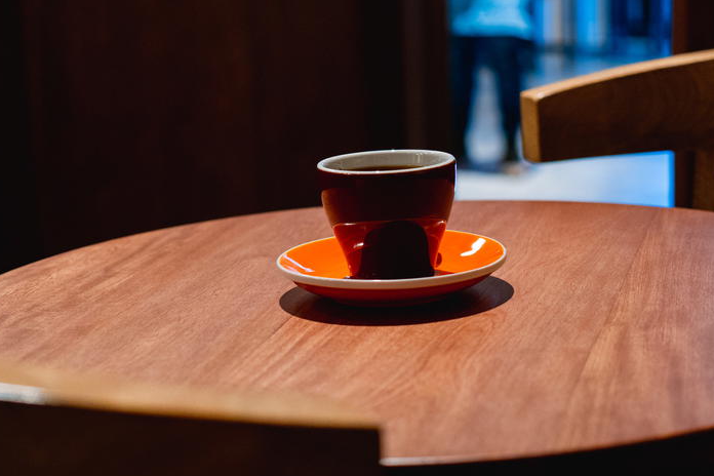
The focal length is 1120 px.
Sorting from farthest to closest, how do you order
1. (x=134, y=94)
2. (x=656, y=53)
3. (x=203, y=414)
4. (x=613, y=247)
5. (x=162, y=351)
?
(x=656, y=53) > (x=134, y=94) > (x=613, y=247) > (x=162, y=351) > (x=203, y=414)

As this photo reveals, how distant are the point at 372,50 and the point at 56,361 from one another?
224 cm

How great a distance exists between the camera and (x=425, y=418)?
584 mm

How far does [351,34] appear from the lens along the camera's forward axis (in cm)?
289

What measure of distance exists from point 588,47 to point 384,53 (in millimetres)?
7377

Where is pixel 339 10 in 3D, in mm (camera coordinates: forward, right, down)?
(2873, -46, -580)

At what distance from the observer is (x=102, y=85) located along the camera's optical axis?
2.71m

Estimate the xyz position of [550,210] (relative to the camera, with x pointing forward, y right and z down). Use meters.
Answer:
(1.13, 0.20, -0.03)

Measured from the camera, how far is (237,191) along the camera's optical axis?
286 centimetres

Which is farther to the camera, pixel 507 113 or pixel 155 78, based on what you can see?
pixel 507 113

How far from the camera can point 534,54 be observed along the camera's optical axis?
371 inches

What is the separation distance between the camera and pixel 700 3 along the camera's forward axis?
2117 mm

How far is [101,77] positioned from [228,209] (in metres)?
0.45

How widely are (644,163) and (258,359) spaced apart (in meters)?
4.82

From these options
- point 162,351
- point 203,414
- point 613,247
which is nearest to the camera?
point 203,414

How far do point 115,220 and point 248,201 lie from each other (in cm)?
34

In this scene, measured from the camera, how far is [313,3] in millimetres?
2858

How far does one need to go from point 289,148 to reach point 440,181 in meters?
2.11

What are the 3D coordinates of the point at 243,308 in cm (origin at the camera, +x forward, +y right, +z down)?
(83, -8, 5)

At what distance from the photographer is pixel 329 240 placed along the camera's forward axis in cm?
97

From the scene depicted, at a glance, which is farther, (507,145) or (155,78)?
(507,145)

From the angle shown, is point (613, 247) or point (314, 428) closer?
point (314, 428)

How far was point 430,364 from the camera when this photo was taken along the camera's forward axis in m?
0.67
